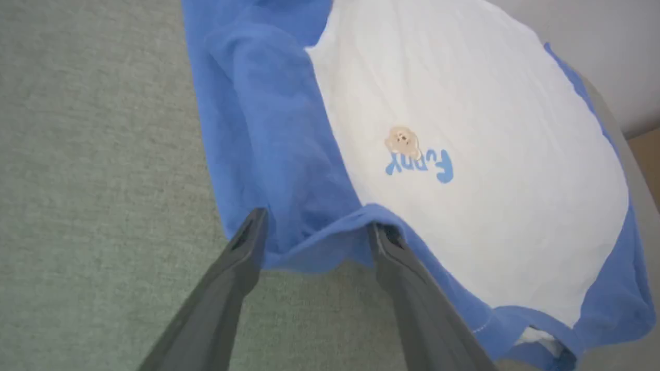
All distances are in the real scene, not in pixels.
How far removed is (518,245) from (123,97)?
0.918ft

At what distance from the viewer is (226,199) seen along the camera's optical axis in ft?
0.388

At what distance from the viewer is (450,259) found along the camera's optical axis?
0.171 metres

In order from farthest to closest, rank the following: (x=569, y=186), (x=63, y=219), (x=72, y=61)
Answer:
(x=569, y=186) → (x=72, y=61) → (x=63, y=219)

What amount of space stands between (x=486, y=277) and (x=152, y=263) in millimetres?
200

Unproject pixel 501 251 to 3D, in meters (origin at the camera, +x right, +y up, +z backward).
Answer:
(0.127, -0.049, -0.191)

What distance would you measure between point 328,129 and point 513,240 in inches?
6.70

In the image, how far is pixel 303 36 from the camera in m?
0.163

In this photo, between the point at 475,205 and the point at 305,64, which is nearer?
the point at 305,64

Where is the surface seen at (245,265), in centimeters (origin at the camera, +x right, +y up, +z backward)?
(-2.6, -2.4, -7.8)

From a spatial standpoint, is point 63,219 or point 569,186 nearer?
point 63,219

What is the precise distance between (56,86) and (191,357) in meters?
0.152

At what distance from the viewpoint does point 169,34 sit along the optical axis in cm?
14.4

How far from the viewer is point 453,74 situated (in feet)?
0.790

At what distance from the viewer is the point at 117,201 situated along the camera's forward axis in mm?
115

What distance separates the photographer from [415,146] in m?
0.189

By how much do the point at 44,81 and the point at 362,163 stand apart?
0.570 ft

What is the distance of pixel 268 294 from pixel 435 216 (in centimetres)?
11.9

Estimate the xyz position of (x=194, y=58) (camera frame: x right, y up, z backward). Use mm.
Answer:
(-70, 66, -128)

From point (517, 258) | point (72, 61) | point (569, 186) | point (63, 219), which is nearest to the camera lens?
point (63, 219)

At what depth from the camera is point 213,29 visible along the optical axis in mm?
134

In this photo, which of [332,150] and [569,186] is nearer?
[332,150]

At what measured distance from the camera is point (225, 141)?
0.123 metres
